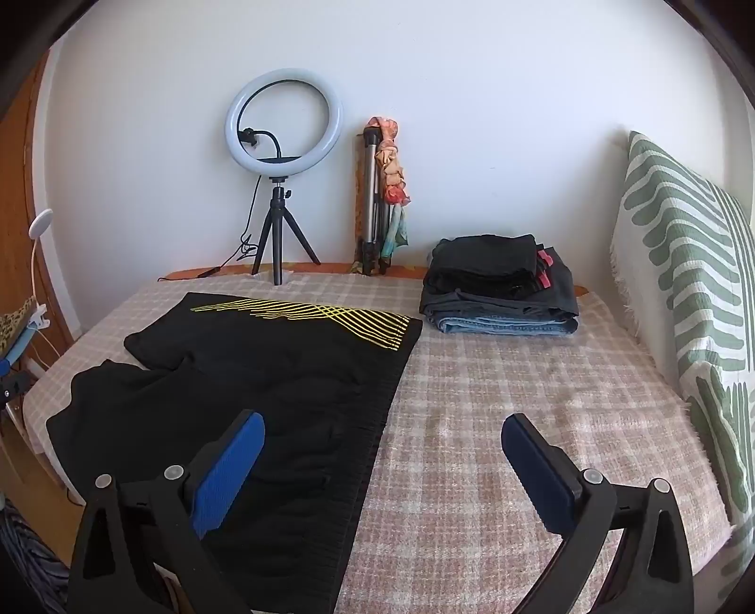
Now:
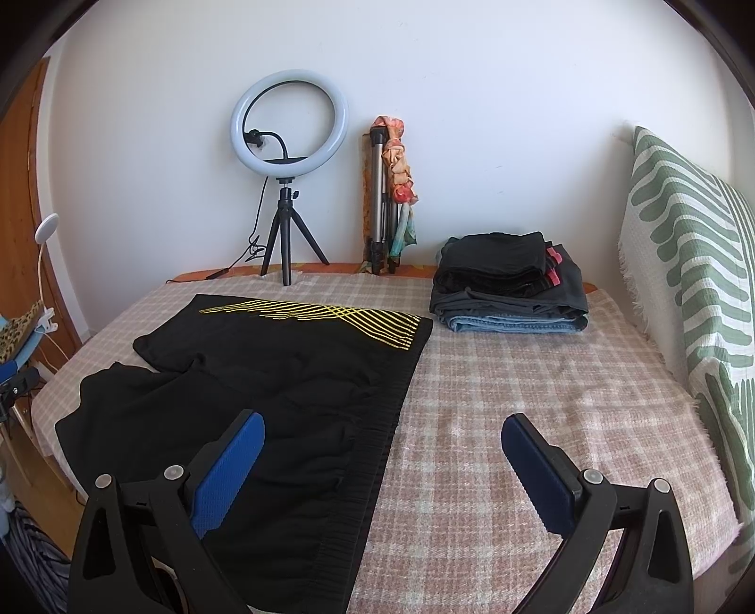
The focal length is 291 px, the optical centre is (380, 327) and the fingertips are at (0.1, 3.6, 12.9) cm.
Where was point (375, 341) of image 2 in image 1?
[365, 341]
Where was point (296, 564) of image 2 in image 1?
[284, 562]
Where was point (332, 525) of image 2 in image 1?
[320, 524]
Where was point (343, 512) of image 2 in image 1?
[331, 511]
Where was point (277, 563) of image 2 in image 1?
[264, 560]
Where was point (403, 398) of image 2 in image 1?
[391, 399]
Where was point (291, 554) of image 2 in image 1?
[279, 552]
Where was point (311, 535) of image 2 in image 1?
[298, 532]
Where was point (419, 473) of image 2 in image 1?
[407, 473]
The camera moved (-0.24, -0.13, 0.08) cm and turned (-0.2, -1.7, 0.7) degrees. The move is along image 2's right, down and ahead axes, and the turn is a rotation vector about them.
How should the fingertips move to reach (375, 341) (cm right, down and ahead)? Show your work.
In image 1: (365, 341)
Lens distortion: small
With the camera's turn undone = (365, 341) rotated by (0.2, 1.7, -0.7) degrees = (374, 340)
Shift in x = 374 − 375 = -1 px, too small to triangulate
Depth ≈ 38.2 cm
Right of the camera = (x − centre x) × depth / focal length = (375 − 380) × 38.2 / 291 = -0.7 cm
Down from the camera = (y − centre y) × depth / focal length = (341 − 327) × 38.2 / 291 = 1.8 cm
From the fingertips = (right, down, depth) − fingertips = (-0.7, 1.8, 38.2) − (0.1, 3.6, 12.9) = (-0.8, -1.8, 25.3) cm
Would the fingertips close on that exact spot? no
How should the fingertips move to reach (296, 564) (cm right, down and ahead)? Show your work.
In image 1: (284, 562)
Lens distortion: too large to triangulate
Depth ≈ 14.9 cm
Right of the camera ≈ -6.0 cm
Down from the camera ≈ 17.0 cm
From the fingertips = (right, down, depth) − fingertips = (-6.0, 17.0, 14.9) − (0.1, 3.6, 12.9) = (-6.1, 13.4, 2.0) cm
Would the fingertips close on that exact spot? no
